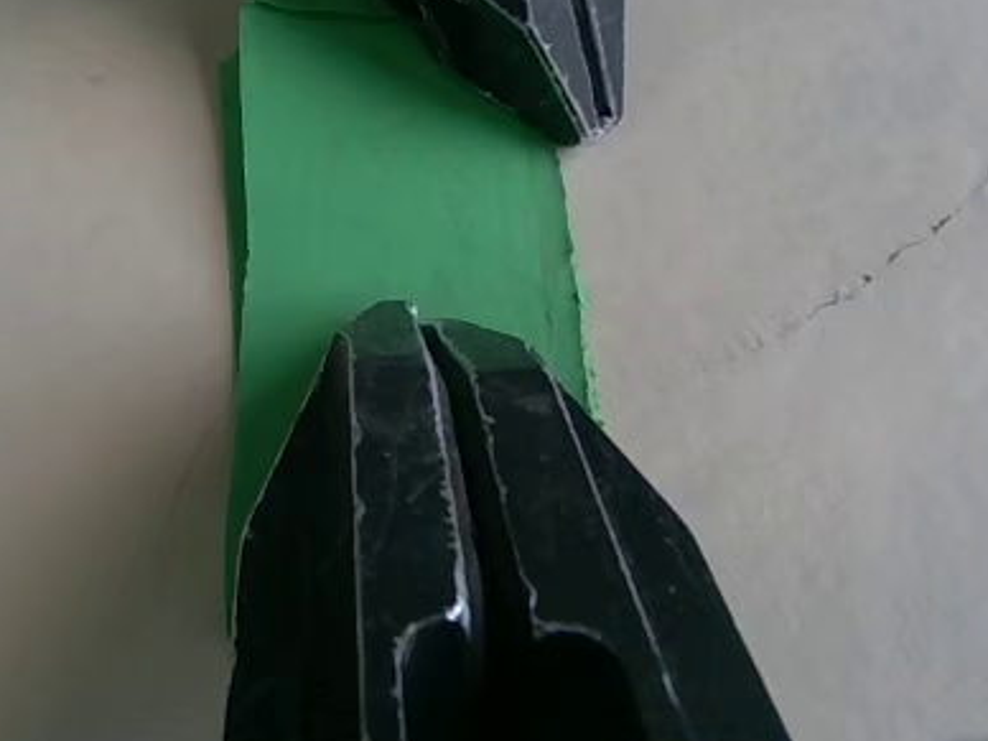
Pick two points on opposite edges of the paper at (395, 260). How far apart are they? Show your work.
True size ≈ 3.9 cm
Edge pixels: (236, 261), (577, 259)
Size in the image = √((577 − 236)² + (261 − 259)²) = 341 px
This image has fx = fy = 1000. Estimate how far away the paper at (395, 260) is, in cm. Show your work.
Depth = focal length × true size / size in the image = 1000 × 3.9 / 341 = 11.4 cm
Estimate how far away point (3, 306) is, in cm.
11.4
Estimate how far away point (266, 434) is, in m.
0.104
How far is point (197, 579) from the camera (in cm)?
9.9
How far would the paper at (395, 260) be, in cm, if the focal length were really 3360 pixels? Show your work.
Depth = focal length × true size / size in the image = 3360 × 3.9 / 341 = 38.4 cm
